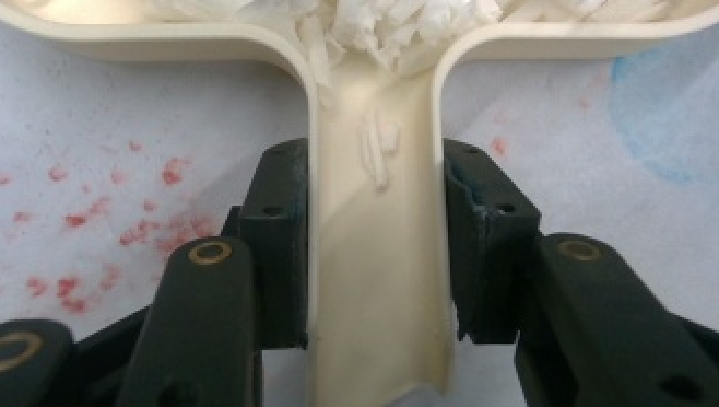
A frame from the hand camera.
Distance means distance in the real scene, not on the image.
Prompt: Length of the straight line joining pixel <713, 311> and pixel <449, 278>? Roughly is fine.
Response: 0.08 m

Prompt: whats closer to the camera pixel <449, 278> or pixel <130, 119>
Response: Pixel <449, 278>

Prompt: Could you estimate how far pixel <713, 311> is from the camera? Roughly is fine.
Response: 0.12 m

